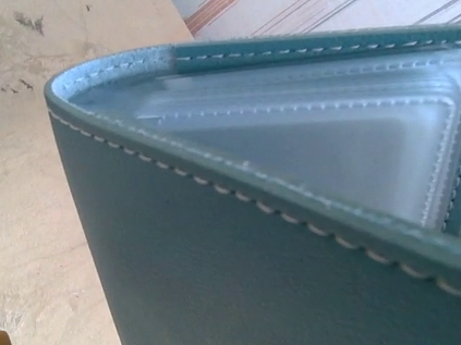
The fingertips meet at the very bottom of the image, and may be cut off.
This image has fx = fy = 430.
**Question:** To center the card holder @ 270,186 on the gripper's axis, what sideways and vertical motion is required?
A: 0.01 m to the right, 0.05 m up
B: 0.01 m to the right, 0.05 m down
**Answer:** A

